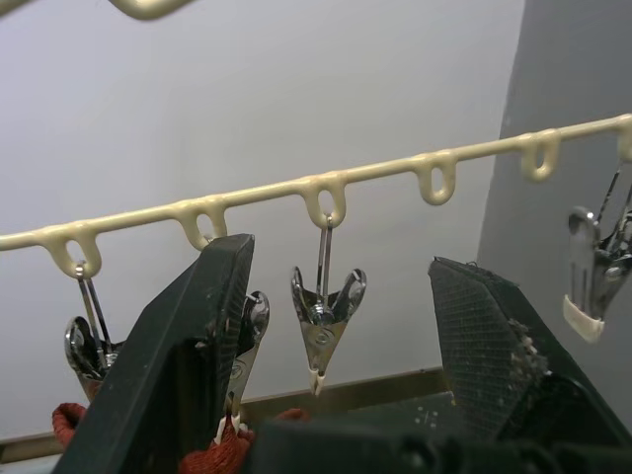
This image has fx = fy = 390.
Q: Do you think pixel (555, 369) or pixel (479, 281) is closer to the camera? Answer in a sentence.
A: Between pixel (555, 369) and pixel (479, 281), the lens is nearest to pixel (555, 369).
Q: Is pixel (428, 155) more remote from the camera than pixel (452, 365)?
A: yep
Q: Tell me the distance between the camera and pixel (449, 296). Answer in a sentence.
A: Looking through the camera, pixel (449, 296) is about 98 millimeters away.
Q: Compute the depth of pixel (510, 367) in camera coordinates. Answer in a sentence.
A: The picture puts pixel (510, 367) at a depth of 69 millimeters.
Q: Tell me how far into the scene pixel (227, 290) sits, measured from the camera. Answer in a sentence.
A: Pixel (227, 290) sits 74 millimeters from the camera.
